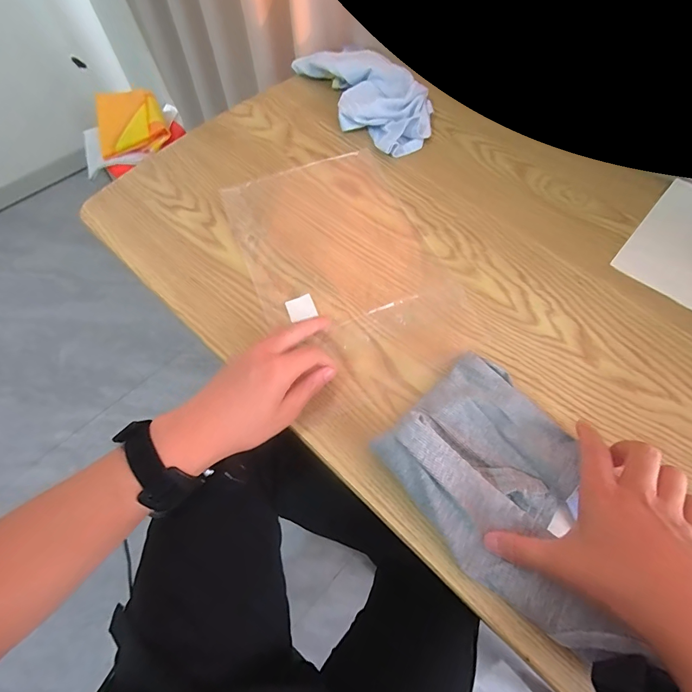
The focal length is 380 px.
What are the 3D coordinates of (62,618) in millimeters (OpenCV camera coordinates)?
(-652, 626, 870)

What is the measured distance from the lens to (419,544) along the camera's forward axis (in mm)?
318

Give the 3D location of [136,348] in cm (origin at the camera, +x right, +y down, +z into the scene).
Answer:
(-70.3, 0.8, 127.3)

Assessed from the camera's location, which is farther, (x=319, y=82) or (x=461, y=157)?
(x=319, y=82)

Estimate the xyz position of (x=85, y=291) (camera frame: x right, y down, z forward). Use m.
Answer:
(-1.000, -0.210, 1.456)

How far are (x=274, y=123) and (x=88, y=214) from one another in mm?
308

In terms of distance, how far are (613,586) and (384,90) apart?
0.66 meters

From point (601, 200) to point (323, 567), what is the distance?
0.96 metres

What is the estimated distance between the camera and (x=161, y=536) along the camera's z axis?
1.528 ft

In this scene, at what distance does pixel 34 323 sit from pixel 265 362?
1619mm

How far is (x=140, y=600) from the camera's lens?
440 millimetres

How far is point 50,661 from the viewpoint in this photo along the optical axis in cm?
83.9

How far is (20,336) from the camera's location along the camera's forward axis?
4.808 ft

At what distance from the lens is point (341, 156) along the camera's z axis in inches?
21.44

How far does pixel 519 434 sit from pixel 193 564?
1.287 ft

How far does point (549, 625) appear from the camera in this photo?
270 mm

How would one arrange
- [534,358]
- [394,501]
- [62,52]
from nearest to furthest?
[394,501]
[534,358]
[62,52]

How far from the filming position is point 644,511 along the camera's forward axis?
252mm

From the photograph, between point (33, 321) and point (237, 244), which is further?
point (33, 321)

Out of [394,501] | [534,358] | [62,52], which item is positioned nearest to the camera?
[394,501]

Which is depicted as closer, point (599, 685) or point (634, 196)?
point (599, 685)

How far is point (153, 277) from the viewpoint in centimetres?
44.4

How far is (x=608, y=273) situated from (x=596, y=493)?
0.30m
